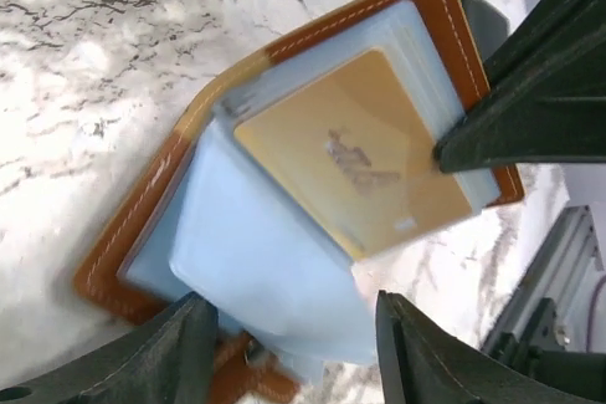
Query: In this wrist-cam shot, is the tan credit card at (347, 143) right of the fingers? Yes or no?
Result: Yes.
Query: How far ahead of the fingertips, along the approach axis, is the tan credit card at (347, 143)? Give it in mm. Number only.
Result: 49
